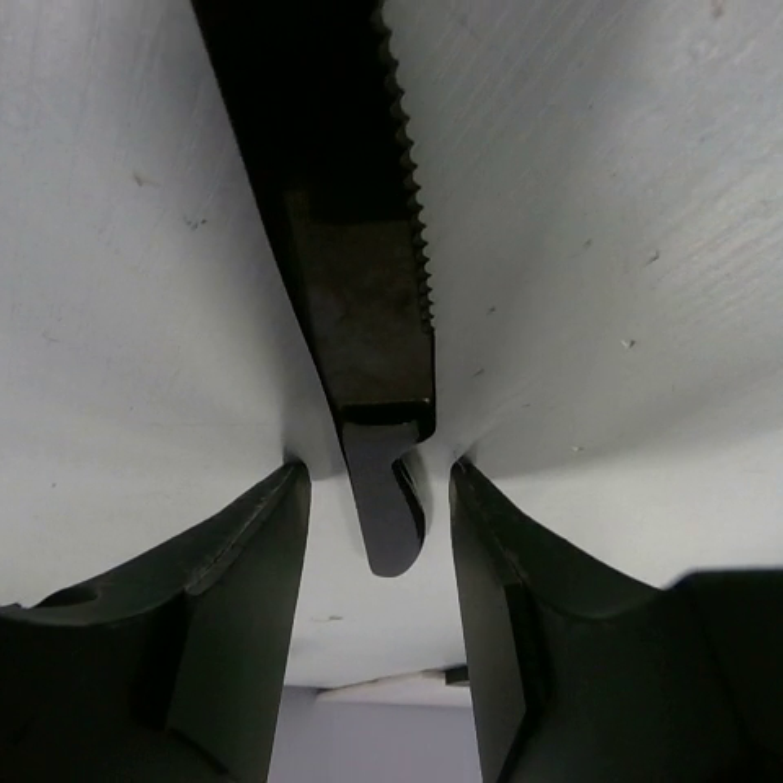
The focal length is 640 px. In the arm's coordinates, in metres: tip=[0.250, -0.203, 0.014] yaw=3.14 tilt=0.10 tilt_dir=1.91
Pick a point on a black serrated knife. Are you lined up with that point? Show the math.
Black serrated knife: at (354, 245)
Where the gripper would land: (380, 474)
Error right in the picture: about -0.001 m
Error up in the picture: about 0.078 m
Picture right, in the arm's axes = (cos(yaw), sin(yaw)) = (cos(3.14), sin(3.14)) = (-1.000, 0.002)
Picture up, in the arm's axes = (-sin(yaw), cos(yaw)) = (-0.002, -1.000)
Move = error right * picture right + error up * picture up = -0.001 * (-1.000, 0.002) + 0.078 * (-0.002, -1.000) = (0.001, -0.078) m
Goal = tip + move = (0.250, -0.203) + (0.001, -0.078) = (0.251, -0.281) m
Length of the move = sqrt(0.001^2 + (-0.078)^2) = 0.078 m
Lined up (within 0.02 m)? 0.078 >= 0.02, so no
